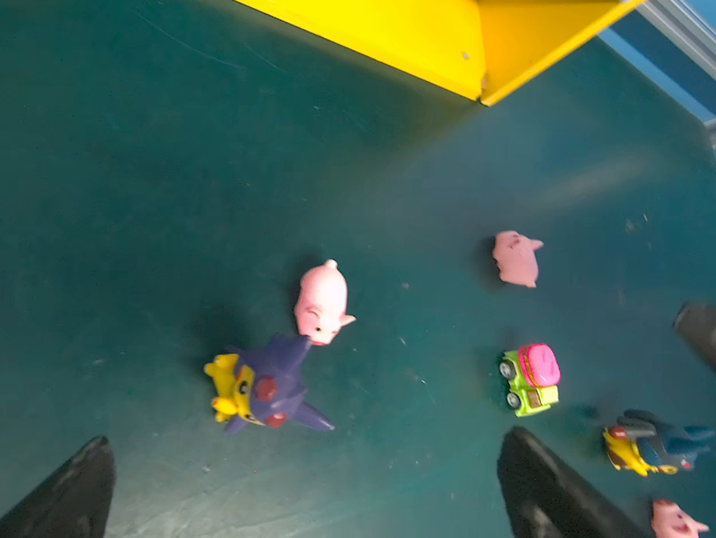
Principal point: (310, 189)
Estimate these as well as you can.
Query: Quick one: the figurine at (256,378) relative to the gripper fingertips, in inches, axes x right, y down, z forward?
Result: (-0.8, 0.6, 3.4)
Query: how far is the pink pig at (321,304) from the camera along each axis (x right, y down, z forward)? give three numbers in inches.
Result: (0.4, 1.7, 9.2)
